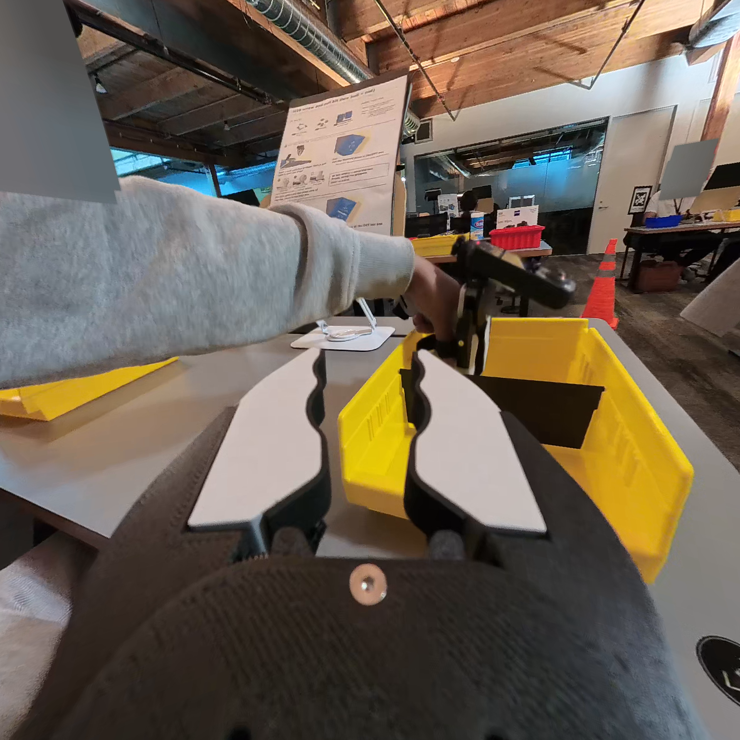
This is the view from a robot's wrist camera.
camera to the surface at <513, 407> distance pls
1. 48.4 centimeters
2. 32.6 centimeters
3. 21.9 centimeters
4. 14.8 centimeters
2.
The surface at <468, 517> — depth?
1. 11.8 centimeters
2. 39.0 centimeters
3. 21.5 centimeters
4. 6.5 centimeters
4.
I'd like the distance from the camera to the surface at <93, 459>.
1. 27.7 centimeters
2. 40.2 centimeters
2.
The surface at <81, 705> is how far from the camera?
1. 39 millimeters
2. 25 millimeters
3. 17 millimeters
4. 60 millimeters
1.
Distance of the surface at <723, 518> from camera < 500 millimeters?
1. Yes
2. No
1.
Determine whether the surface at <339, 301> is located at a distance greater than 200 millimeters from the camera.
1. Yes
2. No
1.
